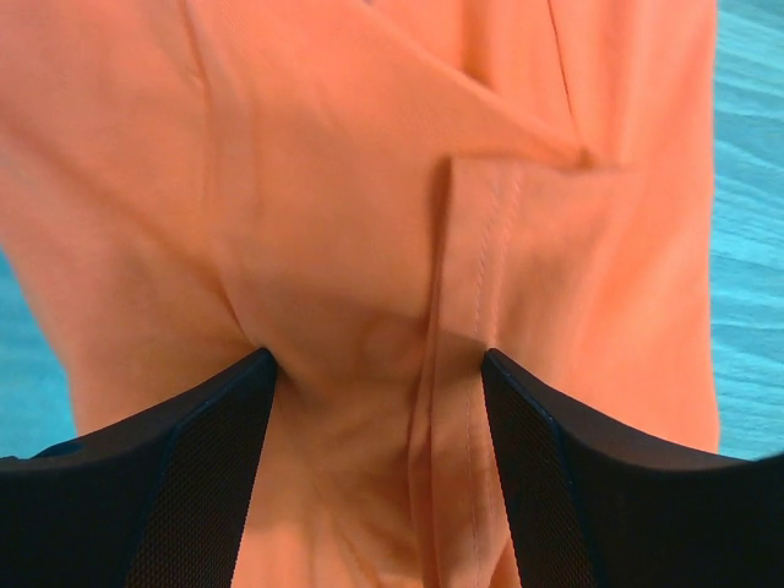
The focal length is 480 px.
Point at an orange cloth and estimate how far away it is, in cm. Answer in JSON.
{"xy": [376, 192], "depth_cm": 14.2}
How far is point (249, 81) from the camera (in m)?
0.131
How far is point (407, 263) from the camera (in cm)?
14.6
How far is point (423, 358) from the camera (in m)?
0.153
